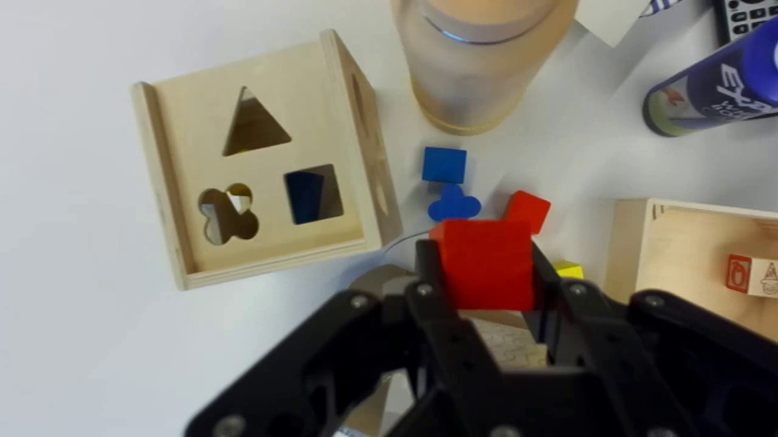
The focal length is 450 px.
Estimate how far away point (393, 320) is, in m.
0.121
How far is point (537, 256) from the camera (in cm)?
15.0
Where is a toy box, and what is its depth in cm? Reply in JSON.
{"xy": [264, 170], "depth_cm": 29.2}
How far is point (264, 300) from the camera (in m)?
0.432
